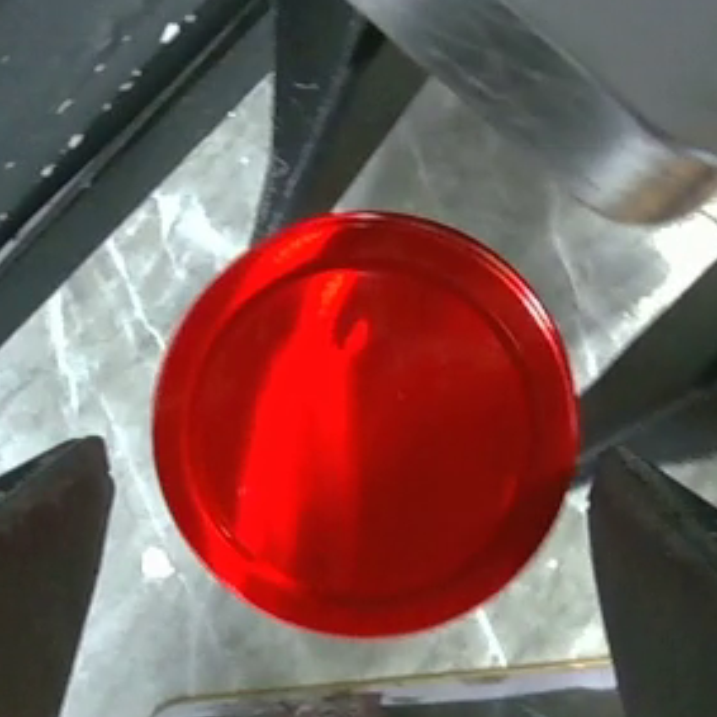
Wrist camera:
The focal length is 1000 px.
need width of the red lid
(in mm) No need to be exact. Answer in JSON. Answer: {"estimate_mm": 62}
